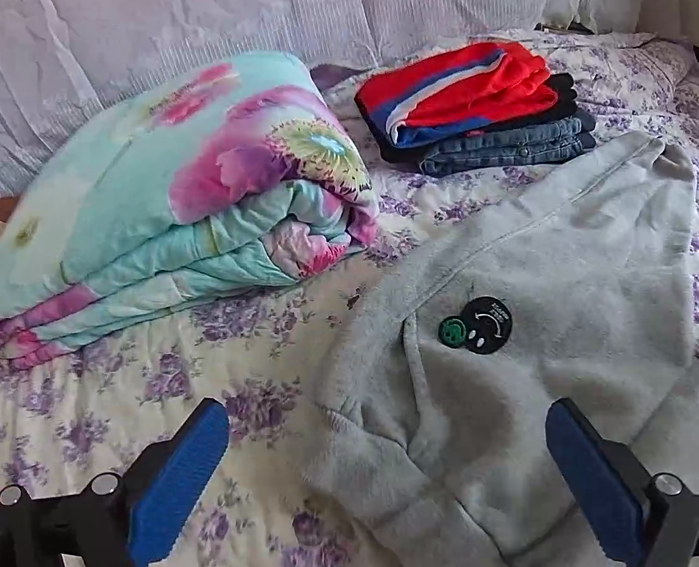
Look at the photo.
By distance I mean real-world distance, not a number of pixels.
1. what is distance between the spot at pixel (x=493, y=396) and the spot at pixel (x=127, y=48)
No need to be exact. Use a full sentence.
The distance of the spot at pixel (x=493, y=396) from the spot at pixel (x=127, y=48) is about 67 centimeters.
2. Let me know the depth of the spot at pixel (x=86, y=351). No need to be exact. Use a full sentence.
Looking through the camera, the spot at pixel (x=86, y=351) is about 30 centimeters away.
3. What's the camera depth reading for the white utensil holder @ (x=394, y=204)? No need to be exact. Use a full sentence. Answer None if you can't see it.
None
